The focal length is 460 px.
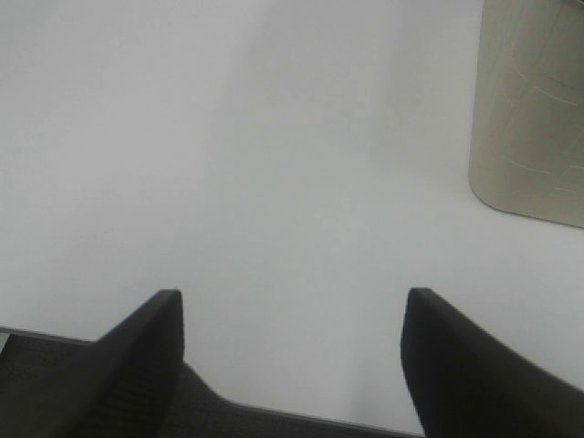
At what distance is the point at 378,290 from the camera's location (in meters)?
0.349

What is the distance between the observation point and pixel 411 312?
0.369 ft

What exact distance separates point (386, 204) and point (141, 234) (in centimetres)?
20.6

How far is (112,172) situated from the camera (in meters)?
0.411

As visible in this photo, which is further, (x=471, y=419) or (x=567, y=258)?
(x=567, y=258)

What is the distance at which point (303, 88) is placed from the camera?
467mm

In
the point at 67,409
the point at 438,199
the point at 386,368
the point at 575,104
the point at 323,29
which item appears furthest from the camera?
the point at 323,29

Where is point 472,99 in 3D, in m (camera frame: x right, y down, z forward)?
(0.177, -0.102, 0.452)

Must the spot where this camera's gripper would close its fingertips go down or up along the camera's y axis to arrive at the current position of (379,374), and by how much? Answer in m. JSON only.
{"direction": "down", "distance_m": 0.087}

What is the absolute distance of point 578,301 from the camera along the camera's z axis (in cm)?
33.9

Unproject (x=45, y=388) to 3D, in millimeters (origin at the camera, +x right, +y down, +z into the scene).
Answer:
(-40, 30, 75)

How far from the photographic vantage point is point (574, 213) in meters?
0.353

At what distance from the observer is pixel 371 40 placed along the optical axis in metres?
0.504

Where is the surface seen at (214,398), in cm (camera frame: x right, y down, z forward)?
(-5.2, 13.2, 31.0)

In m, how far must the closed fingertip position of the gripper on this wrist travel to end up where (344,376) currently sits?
0.218

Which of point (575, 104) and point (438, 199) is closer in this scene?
point (575, 104)

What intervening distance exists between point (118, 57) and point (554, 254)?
1.499ft

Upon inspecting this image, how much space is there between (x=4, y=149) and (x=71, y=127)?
61 mm

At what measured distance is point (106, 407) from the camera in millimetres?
73

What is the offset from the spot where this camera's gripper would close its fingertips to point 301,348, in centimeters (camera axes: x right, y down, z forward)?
(0.6, 7.3, 20.7)

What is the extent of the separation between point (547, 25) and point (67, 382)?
261 mm

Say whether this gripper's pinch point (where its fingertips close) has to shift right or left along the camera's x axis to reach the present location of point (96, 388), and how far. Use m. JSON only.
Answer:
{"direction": "left", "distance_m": 0.031}

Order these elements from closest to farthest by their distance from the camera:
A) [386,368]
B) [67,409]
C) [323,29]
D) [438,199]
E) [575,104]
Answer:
[67,409], [575,104], [386,368], [438,199], [323,29]

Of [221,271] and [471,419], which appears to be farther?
[221,271]

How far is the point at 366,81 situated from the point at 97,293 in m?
0.320

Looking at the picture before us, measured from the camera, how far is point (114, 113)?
17.65 inches

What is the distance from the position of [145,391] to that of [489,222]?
1.131ft
